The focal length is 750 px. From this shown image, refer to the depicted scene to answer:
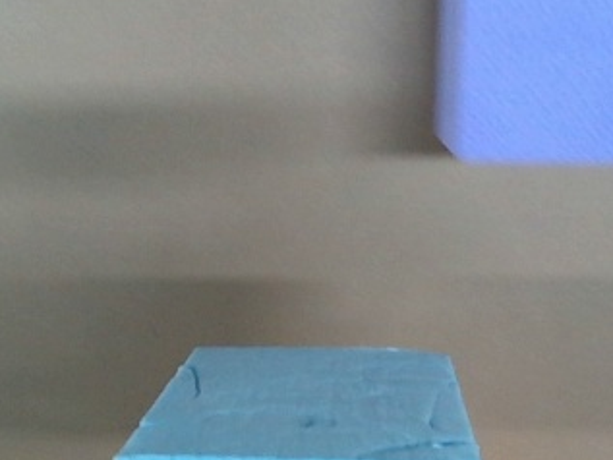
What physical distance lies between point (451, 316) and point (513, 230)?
0.128 feet

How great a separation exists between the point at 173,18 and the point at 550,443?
0.690 feet

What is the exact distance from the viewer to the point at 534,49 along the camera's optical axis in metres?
0.187

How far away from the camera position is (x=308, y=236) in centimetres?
27.1

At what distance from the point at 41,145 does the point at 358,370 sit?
0.542 feet

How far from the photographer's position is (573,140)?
193 millimetres

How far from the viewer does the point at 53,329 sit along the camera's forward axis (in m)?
0.288

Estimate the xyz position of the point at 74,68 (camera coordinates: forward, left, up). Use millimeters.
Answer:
(262, 79, 55)

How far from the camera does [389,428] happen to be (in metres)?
0.131

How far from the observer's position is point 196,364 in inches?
6.30

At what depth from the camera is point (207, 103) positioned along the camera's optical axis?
26.2cm

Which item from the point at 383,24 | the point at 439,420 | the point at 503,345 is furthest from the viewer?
the point at 503,345

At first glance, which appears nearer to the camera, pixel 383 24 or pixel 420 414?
pixel 420 414

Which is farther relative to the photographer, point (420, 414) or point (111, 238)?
point (111, 238)

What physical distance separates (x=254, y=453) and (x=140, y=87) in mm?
171

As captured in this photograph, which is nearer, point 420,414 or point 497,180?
point 420,414

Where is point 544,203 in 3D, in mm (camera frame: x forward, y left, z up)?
(261, -85, 9)

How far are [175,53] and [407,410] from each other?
6.52 inches

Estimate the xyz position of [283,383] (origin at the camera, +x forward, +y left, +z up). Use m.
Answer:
(0.149, 0.004, -0.030)

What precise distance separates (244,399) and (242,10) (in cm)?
15.2

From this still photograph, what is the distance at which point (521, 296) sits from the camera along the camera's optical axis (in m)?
0.270

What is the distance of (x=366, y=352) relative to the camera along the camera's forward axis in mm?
164

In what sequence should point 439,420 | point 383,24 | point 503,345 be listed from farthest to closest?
point 503,345 > point 383,24 > point 439,420
